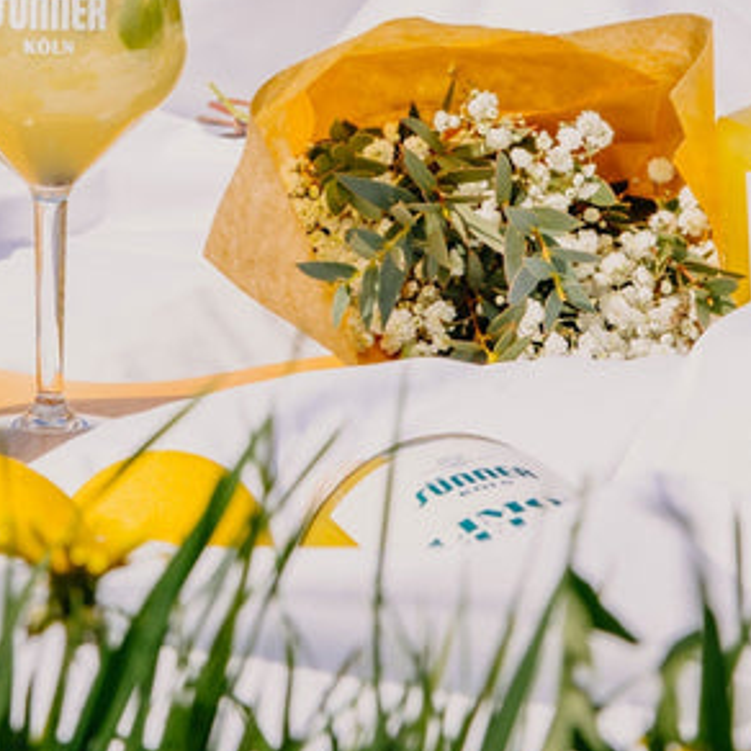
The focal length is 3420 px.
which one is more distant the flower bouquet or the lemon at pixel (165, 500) flower bouquet
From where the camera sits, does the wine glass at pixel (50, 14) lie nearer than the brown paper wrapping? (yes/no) yes
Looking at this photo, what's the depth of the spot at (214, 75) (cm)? 166
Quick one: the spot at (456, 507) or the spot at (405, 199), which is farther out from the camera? spot at (405, 199)
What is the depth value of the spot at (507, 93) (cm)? 135
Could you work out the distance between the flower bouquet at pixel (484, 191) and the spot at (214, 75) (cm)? 36
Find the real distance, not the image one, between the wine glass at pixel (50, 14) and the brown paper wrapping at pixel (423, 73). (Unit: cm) 23
